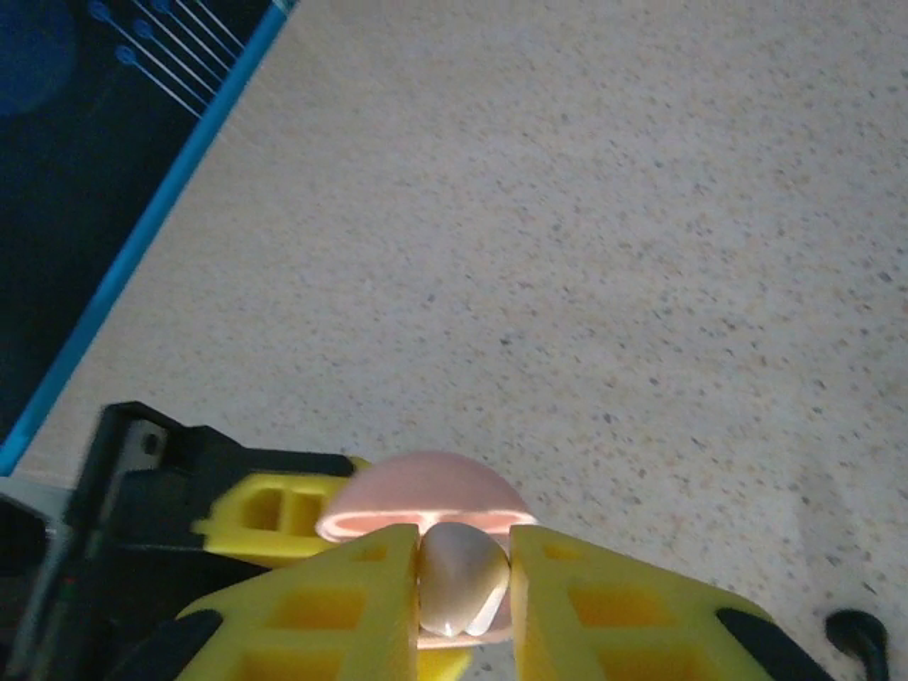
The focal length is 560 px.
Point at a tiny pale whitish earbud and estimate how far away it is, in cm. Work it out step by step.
Position in the image: (461, 563)
Edges: (463, 524), (463, 632)
Span in the image = 632 - 524 = 108 px
Physical span ~ 1.5 cm
Depth = focal length * physical span / span in the image = 560 * 1.5 / 108 = 7.8 cm
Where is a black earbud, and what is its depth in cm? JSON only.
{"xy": [856, 632], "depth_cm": 17.4}
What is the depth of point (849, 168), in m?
0.25
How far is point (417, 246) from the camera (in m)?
0.37
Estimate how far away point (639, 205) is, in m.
0.29
